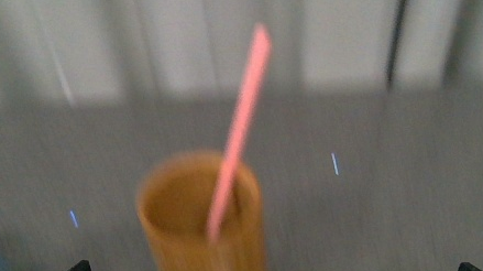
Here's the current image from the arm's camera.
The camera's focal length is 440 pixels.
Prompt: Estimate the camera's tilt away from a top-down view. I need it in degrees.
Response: 56°

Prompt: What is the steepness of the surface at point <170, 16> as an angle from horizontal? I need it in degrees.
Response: 85°

